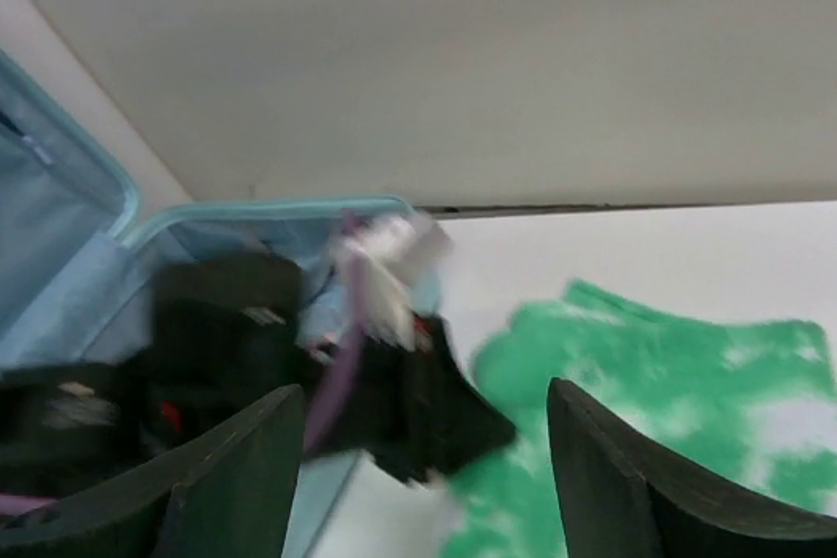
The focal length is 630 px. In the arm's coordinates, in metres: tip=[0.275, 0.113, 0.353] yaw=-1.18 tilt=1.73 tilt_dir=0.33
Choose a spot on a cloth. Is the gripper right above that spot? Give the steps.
Cloth: at (660, 386)
Where the gripper would land: below the picture
Offset right in the picture ≈ 0.074 m
Offset up in the picture ≈ 0.202 m
Picture right, in the arm's axes = (cos(yaw), sin(yaw)) = (cos(-1.18), sin(-1.18)) = (0.381, -0.925)
Picture up, in the arm's axes = (-sin(yaw), cos(yaw)) = (0.925, 0.381)
Move = offset right × picture right + offset up × picture up = 0.074 × (0.381, -0.925) + 0.202 × (0.925, 0.381) = (0.215, 0.009) m
Target = tip + move = (0.275, 0.113) + (0.215, 0.009) = (0.490, 0.122) m
Distance to move = √(0.215² + 0.009²) = 0.215 m
Lined up (within 0.02 m)? 0.215 ≥ 0.02, so no
